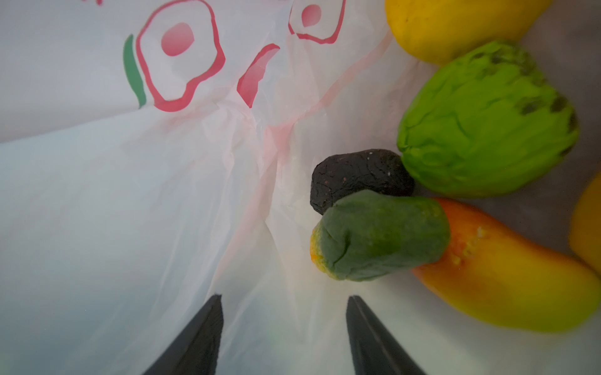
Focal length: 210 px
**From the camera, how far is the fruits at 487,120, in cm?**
Roughly 8.9 centimetres.

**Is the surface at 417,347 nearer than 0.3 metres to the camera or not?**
yes

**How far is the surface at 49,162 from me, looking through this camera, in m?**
Its depth is about 0.340 metres.

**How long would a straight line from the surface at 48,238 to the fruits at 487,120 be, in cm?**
56.8 centimetres or so.

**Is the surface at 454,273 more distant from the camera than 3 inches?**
yes

